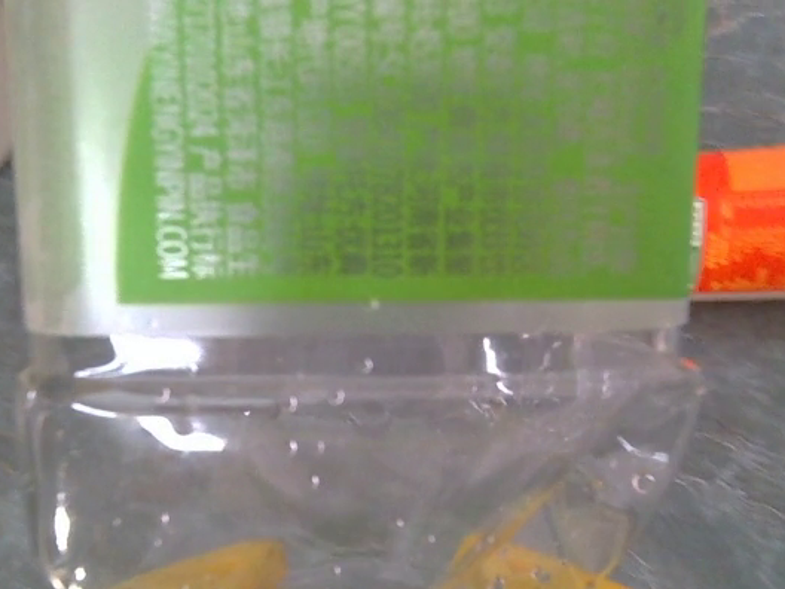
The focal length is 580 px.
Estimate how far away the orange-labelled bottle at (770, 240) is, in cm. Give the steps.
Actual span ≈ 5.4 cm
Edge pixels: (770, 146), (770, 295)
Span in pixels = 295 - 146 = 149 px
Depth = focal length * actual span / span in pixels = 580 * 5.4 / 149 = 21.0 cm
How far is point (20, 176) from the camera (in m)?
0.379
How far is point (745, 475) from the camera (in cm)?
22.1
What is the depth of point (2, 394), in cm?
31.3
